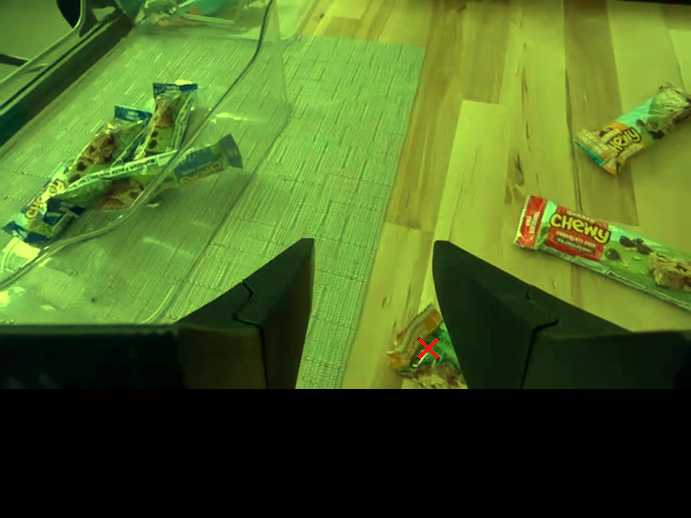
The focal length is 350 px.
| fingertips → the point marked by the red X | 0.112 m |
